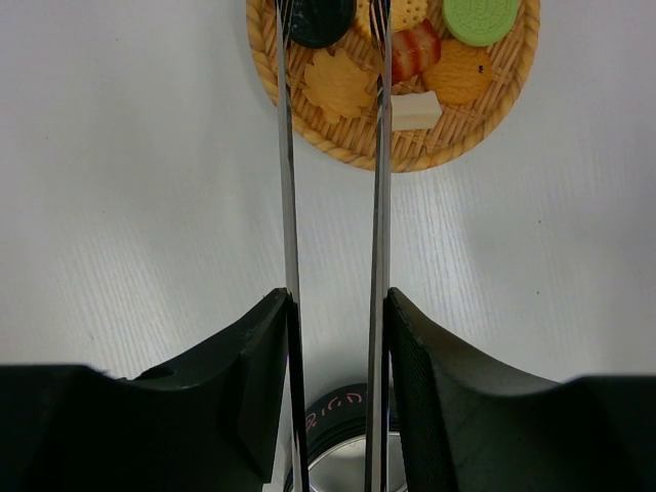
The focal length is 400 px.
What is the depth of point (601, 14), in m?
0.27
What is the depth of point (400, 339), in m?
0.12
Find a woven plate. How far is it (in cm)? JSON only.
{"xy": [431, 155], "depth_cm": 25.5}
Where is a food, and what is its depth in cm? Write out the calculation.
Position in the image: (410, 51)
Opposite edges: (392, 61), (440, 39)
Size in the image = sqrt((440 - 392)^2 + (61 - 39)^2) = 53 px
Physical size: about 3.1 cm
Depth = focal length * physical size / size in the image = 400 * 3.1 / 53 = 23.4 cm
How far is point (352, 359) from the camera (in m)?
0.30
